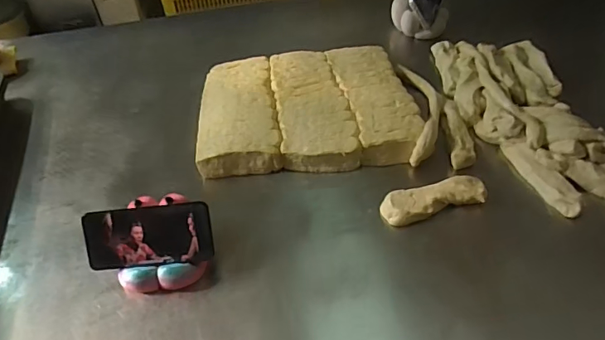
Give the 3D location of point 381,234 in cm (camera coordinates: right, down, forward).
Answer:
(10.7, 8.7, 64.0)

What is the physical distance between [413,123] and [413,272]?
9.61 inches

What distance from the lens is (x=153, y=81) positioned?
37.79 inches

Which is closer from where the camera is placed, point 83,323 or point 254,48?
point 83,323

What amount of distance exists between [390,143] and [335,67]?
8.60 inches

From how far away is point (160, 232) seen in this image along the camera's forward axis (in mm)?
591

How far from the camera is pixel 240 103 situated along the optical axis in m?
0.798

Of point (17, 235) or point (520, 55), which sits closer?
point (17, 235)

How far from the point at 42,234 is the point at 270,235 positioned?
0.343 metres

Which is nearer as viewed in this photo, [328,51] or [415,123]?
[415,123]

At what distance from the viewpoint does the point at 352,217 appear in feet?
2.161

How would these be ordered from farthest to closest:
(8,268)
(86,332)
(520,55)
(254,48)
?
1. (254,48)
2. (520,55)
3. (8,268)
4. (86,332)

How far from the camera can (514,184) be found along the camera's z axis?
0.697 metres

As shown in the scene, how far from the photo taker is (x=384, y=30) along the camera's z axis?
109.6 cm

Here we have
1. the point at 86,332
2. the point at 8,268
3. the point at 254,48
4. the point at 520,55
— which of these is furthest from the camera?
the point at 254,48

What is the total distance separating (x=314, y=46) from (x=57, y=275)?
68.6cm

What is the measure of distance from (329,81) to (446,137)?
0.722ft

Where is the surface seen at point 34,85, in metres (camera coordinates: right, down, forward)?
(-0.575, -0.182, 0.995)

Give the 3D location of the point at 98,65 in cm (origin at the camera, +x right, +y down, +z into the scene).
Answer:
(-45.8, -23.5, 104.1)

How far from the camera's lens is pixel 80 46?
1122 millimetres

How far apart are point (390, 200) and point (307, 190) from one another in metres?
0.129

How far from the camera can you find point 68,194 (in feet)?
2.449

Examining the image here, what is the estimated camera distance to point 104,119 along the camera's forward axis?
87.9 cm
